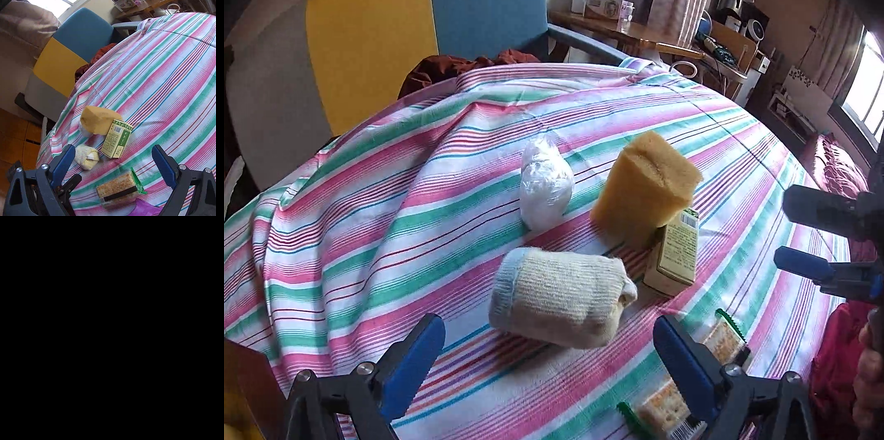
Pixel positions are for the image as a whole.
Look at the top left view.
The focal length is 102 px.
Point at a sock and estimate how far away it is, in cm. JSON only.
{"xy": [87, 156], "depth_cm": 19.9}
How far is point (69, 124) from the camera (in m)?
0.380
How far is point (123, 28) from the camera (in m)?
0.511
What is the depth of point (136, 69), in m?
0.248
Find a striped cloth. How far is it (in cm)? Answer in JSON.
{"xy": [180, 83], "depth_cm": 15.8}
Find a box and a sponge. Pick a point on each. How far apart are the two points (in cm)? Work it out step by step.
Box: at (117, 139), depth ≈ 17.7 cm
Sponge: at (99, 121), depth ≈ 16.9 cm
Difference across the image ≈ 4.5 cm
Depth difference = 17.7 - 16.9 = 0.8 cm
Distance = √(difference across the image² + depth difference²) = √(4.5² + 0.8²) = 4.6 cm
